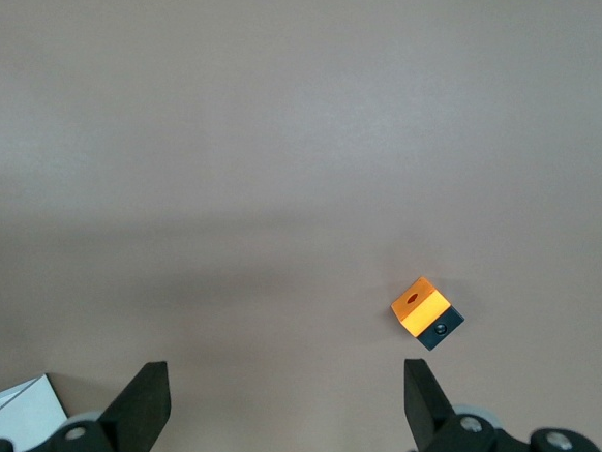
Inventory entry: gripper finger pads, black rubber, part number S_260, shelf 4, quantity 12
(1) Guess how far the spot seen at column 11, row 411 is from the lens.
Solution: 23.5 inches
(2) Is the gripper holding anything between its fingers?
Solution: No, nothing
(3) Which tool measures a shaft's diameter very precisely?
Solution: A micrometer
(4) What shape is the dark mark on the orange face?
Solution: Round or oval
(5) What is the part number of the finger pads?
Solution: The part number of the finger pads is S_260.
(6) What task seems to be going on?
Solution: Probably reaching to pick up a small object
